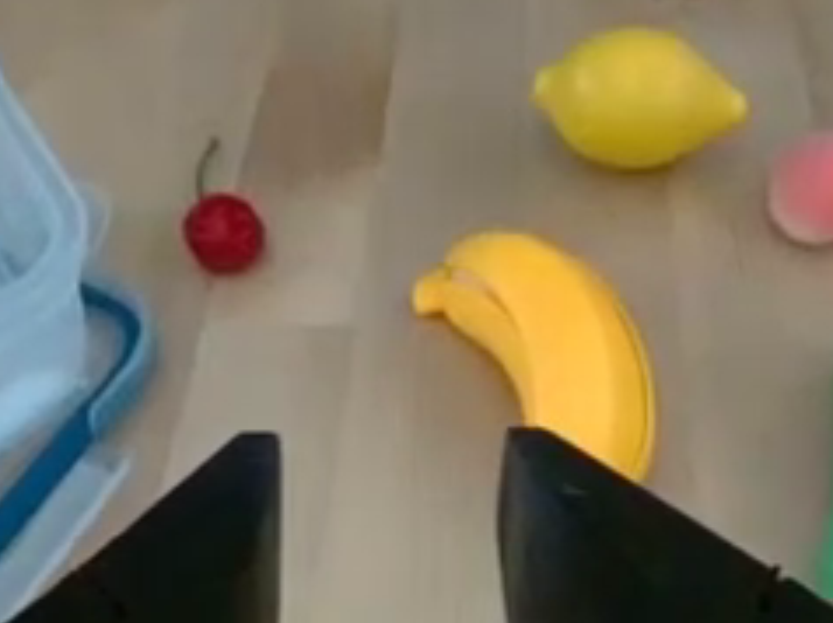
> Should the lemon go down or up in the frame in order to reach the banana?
down
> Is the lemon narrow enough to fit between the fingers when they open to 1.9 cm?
No.
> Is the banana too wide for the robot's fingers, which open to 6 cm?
No.
